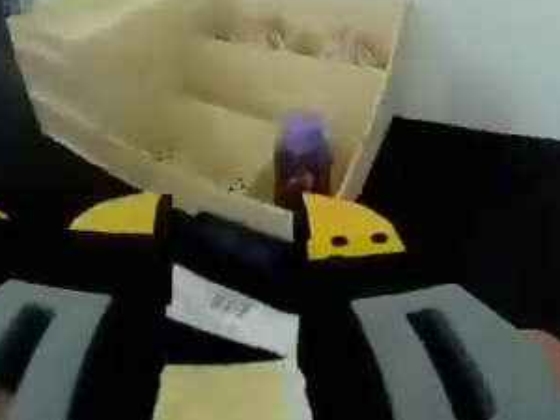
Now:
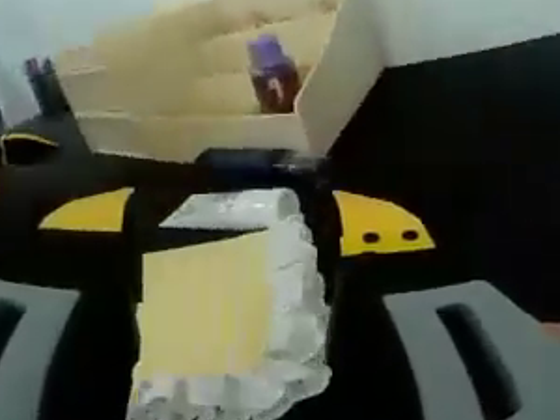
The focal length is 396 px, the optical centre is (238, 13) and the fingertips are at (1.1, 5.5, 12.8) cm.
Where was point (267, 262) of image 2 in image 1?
[284, 411]
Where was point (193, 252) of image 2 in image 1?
[210, 376]
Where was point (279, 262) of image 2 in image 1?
[296, 419]
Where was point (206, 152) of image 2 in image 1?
[199, 216]
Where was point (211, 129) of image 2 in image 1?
[205, 197]
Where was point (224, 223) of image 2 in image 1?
[233, 333]
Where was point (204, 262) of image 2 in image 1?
[223, 392]
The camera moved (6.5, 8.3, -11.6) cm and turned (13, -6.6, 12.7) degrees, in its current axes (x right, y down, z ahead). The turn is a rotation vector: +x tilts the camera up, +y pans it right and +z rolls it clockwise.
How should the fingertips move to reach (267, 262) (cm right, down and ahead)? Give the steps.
In image 1: (284, 411)
Lens distortion: too large to triangulate
Depth: about 17.9 cm
Right of the camera: about 1.6 cm
Down from the camera: about 13.1 cm
From the fingertips = (right, down, depth) - fingertips = (1.6, 13.1, 17.9) - (1.1, 5.5, 12.8) = (0.5, 7.6, 5.1) cm
Between the fingers? no
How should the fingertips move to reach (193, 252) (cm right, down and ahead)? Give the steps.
In image 1: (210, 376)
Lens distortion: too large to triangulate
Depth: about 21.2 cm
Right of the camera: about -2.8 cm
Down from the camera: about 14.8 cm
From the fingertips = (right, down, depth) - fingertips = (-2.8, 14.8, 21.2) - (1.1, 5.5, 12.8) = (-3.9, 9.3, 8.4) cm
Between the fingers? no
